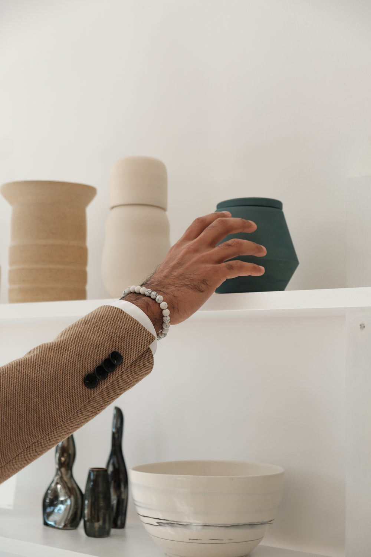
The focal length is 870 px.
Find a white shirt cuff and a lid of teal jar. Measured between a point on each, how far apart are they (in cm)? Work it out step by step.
White shirt cuff: at (139, 318), depth ≈ 114.6 cm
Lid of teal jar: at (249, 202), depth ≈ 128.4 cm
Difference in the image plane ≈ 22.8 cm
Depth difference = 128.4 − 114.6 = 13.8 cm
Straight-line distance = √(difference in the image plane² + depth difference²) = √(22.8² + 13.8²) = 26.7 cm
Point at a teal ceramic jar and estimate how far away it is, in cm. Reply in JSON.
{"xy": [266, 237], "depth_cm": 126.6}
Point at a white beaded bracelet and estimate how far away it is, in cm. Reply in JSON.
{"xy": [158, 300], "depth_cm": 116.7}
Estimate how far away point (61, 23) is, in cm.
178.3
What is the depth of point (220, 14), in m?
1.540
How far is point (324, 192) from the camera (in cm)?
140.1
